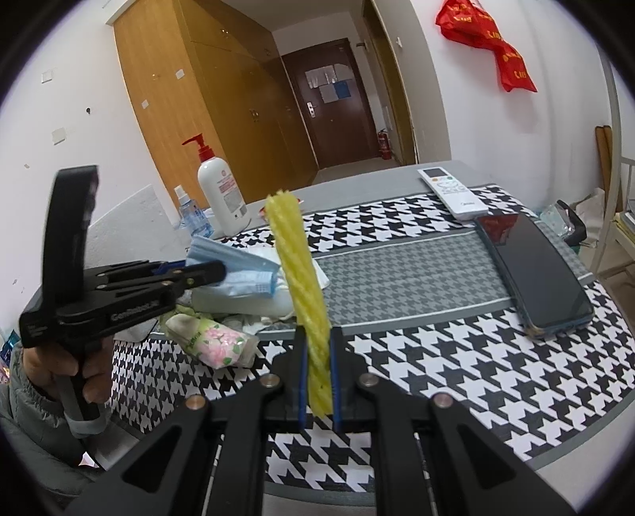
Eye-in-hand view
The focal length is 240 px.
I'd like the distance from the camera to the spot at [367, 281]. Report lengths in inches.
8.8 inches
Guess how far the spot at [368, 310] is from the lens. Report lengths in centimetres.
19.7 centimetres
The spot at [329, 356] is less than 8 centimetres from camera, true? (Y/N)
N
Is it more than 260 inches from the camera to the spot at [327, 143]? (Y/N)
N
